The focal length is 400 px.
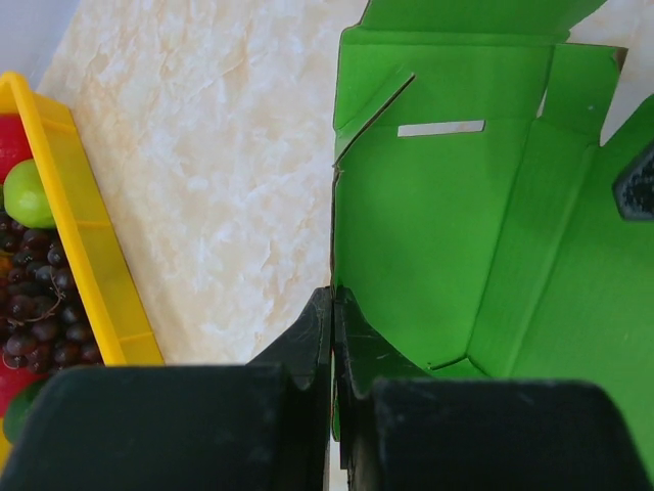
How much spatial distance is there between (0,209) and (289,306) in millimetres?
358

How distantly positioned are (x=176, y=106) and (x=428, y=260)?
332 millimetres

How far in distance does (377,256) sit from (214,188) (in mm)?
257

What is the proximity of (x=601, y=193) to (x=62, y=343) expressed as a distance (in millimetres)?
438

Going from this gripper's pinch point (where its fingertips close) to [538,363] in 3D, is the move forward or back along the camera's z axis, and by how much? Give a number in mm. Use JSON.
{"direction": "forward", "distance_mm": 20}

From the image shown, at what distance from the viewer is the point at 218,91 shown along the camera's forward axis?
1.212 feet

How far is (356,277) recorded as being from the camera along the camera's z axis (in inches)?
5.99

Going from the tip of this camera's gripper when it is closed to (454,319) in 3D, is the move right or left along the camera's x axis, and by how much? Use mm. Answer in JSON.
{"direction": "right", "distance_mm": 56}

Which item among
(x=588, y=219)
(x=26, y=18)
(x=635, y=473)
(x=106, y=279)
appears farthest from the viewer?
(x=26, y=18)

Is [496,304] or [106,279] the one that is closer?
[496,304]

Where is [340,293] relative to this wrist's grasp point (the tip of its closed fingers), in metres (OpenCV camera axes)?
(0.002, -0.003, -0.013)

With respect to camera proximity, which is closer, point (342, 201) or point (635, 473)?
point (635, 473)

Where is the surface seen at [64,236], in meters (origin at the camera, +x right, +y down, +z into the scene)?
(-0.242, -0.008, 0.358)

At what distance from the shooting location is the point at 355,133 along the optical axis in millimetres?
117

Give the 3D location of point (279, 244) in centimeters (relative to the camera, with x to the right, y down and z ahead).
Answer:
(-4.4, -0.1, 33.7)

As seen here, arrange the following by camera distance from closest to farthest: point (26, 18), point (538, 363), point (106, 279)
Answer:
point (538, 363) → point (106, 279) → point (26, 18)

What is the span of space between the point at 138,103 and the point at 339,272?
37.2 cm

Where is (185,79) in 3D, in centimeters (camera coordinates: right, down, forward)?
(-14.3, -16.3, 38.7)

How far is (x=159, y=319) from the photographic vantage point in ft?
1.287

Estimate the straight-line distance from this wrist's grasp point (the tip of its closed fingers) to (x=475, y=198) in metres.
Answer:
0.066

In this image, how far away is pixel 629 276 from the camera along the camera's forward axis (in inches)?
5.20

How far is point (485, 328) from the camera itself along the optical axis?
18.8 cm

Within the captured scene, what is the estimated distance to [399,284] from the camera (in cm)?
16.2

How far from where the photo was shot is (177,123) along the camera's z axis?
0.390 meters

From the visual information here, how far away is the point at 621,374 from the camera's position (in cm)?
14.1

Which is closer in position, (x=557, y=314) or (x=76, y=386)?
(x=76, y=386)

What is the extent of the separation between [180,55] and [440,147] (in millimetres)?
351
